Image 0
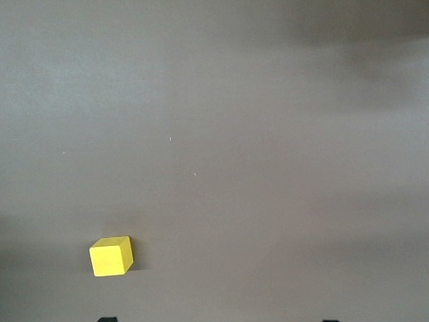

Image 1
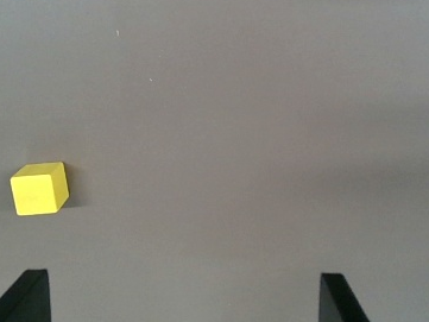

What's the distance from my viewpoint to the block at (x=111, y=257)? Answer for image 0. Approximately 53.8cm.
